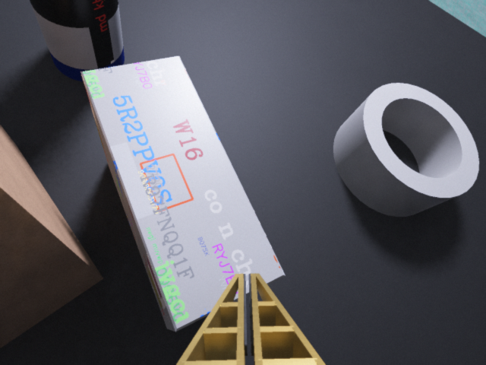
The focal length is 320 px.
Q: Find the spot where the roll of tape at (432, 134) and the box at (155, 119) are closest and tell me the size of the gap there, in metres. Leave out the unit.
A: 0.130
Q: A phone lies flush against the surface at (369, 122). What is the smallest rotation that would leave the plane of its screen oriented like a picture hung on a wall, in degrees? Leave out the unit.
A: 90
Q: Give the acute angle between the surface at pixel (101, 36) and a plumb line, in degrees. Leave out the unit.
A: 0
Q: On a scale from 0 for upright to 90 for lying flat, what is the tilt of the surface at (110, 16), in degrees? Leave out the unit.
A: 0
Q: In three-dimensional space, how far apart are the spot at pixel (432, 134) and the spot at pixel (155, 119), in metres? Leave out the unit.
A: 0.260
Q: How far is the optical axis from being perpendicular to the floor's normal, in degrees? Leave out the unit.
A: 62
